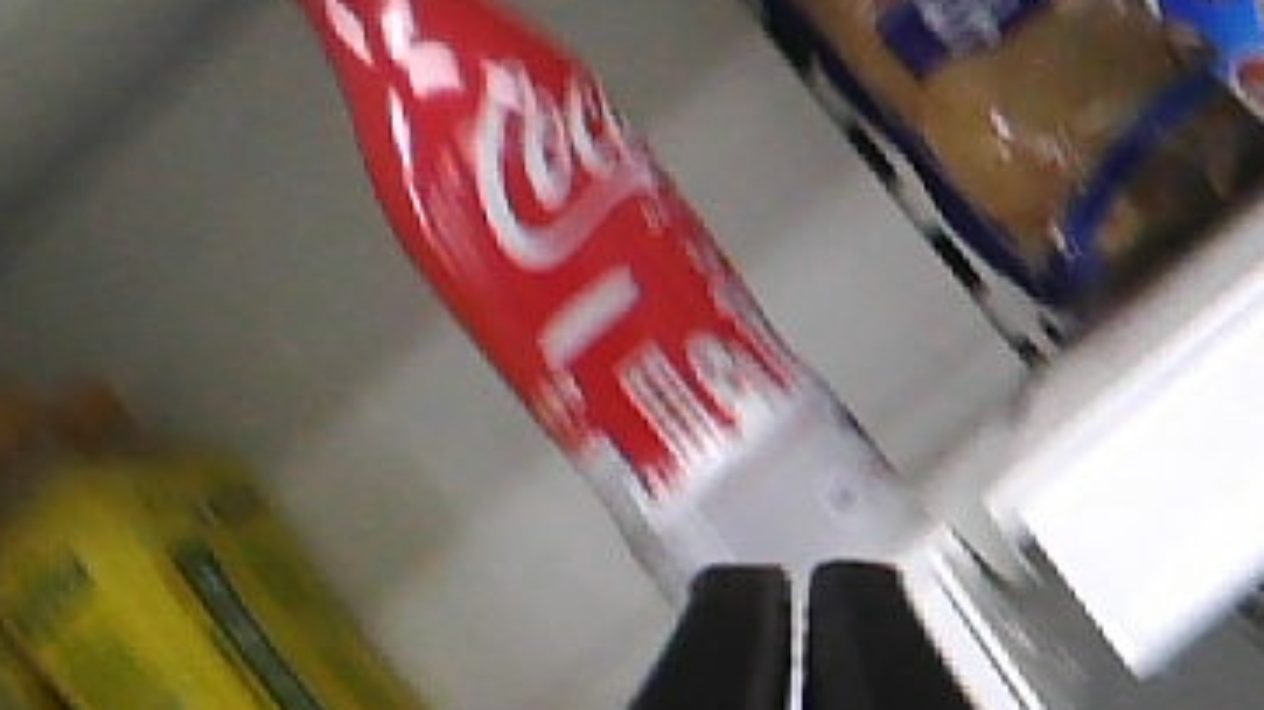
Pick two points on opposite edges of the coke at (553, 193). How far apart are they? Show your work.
Actual size ≈ 5.2 cm
Edge pixels: (428, 285), (634, 134)
Size in the image = √((634 − 428)² + (285 − 134)²) = 255 px
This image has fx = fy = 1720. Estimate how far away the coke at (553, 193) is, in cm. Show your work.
Depth = focal length × actual size ÷ size in the image = 1720 × 5.2 ÷ 255 = 35.1 cm
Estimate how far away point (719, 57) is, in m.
0.650
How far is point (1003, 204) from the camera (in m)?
0.553
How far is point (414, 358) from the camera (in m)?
0.671
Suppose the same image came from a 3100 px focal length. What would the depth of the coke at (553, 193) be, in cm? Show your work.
Depth = focal length × actual size ÷ size in the image = 3100 × 5.2 ÷ 255 = 63.2 cm
